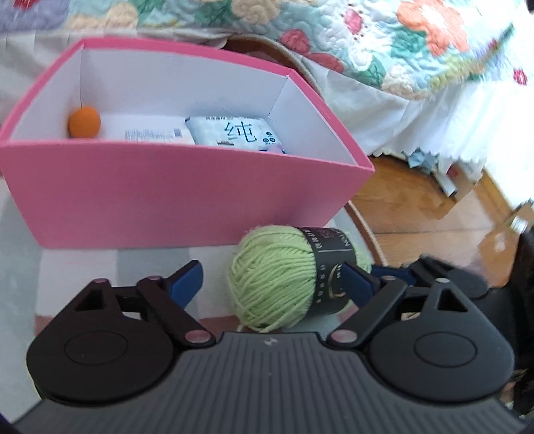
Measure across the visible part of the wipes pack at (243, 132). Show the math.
Physical span ≈ 12.0 cm
Endpoints: (187, 128), (277, 136)
Span in the image = √((277 − 187)² + (136 − 128)²) = 90 px
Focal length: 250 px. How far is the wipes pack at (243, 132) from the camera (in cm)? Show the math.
Distance = focal length × physical span / span in the image = 250 × 12.0 / 90 = 33.3 cm
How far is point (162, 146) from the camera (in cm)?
11.8
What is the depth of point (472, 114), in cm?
41.5
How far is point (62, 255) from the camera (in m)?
0.148
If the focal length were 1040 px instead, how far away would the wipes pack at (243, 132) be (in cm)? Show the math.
Distance = focal length × physical span / span in the image = 1040 × 12.0 / 90 = 138.7 cm
